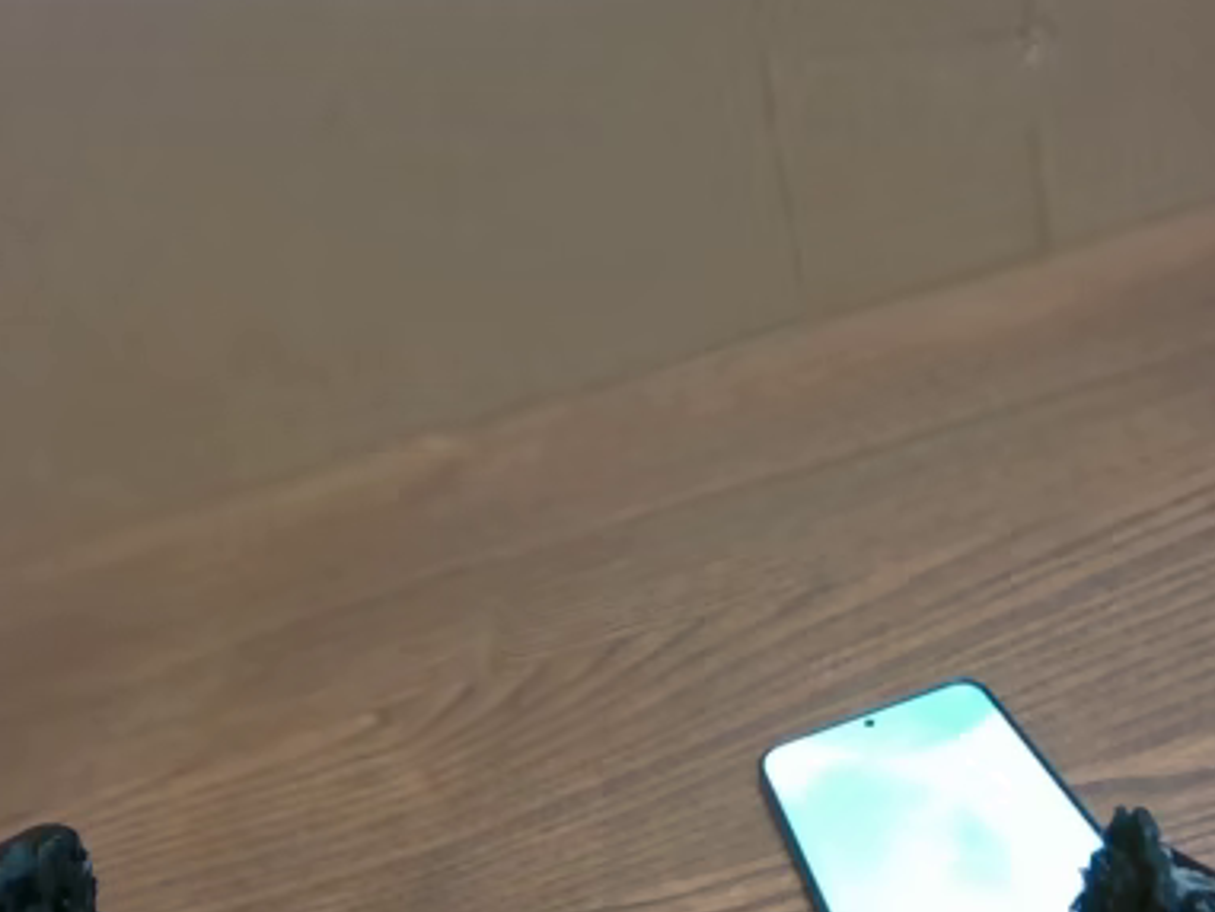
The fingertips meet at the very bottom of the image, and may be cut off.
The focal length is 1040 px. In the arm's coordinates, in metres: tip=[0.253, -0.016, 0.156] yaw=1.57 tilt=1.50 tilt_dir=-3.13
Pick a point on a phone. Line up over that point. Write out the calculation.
Phone: pixel (939, 824)
Where the gripper would land: below the picture
Error right in the picture ≈ 0.055 m
Error up in the picture ≈ 0.138 m
Picture right, in the arm's axes = (cos(yaw), sin(yaw)) = (cos(1.57), sin(1.57)) = (0.001, 1.000)
Picture up, in the arm's axes = (-sin(yaw), cos(yaw)) = (-1.000, 0.001)
Move = error right × picture right + error up × picture up = 0.055 × (0.001, 1.000) + 0.138 × (-1.000, 0.001) = (-0.138, 0.055) m
Goal = tip + move = (0.253, -0.016) + (-0.138, 0.055) = (0.115, 0.039) m
Distance to move = √((-0.138)² + 0.055²) = 0.149 m
Already lined up (within 0.02 m)? 0.149 ≥ 0.02, so no
